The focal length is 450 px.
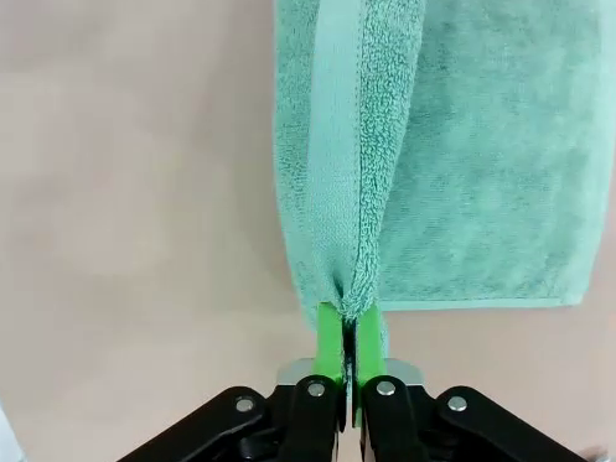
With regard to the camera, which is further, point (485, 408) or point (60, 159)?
point (60, 159)

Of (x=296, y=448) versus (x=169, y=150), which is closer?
(x=296, y=448)

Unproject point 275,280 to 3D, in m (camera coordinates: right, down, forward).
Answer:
(-0.020, 0.030, 0.274)

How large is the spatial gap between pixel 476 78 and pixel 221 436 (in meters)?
0.228

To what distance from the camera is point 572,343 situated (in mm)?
288

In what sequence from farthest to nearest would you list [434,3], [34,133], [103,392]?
1. [103,392]
2. [34,133]
3. [434,3]

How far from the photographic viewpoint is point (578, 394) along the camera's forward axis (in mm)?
303

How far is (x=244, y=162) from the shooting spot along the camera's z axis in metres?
0.254

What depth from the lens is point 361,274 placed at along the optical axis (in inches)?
5.37

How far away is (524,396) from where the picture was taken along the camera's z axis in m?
0.302

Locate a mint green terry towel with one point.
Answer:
[492, 124]

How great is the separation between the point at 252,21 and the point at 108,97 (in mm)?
97

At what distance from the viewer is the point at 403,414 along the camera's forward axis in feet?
0.307

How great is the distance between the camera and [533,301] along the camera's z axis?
277 mm

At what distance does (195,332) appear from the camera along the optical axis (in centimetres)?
28.7

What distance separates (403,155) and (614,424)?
0.323 m

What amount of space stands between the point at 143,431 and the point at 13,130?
0.796 feet

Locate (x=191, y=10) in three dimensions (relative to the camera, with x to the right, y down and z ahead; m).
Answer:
(-0.068, -0.124, 0.228)
